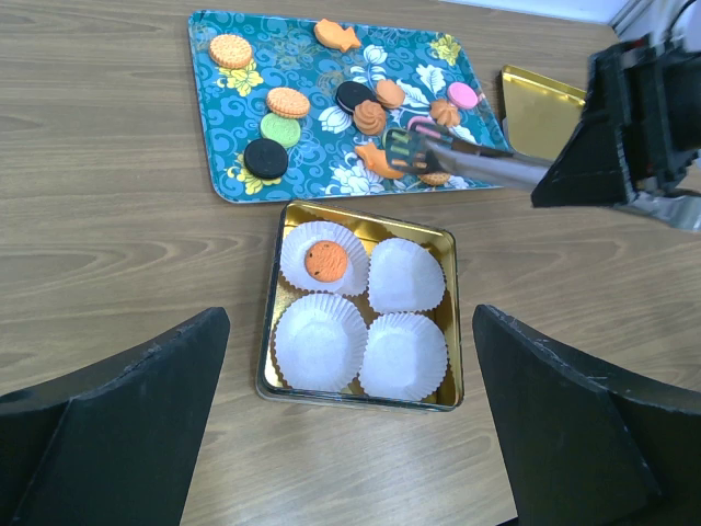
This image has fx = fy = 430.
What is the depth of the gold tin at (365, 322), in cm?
40.3
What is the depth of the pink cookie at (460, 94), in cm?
59.1
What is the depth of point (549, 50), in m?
0.72
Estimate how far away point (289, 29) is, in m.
0.54
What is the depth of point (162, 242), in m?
0.39
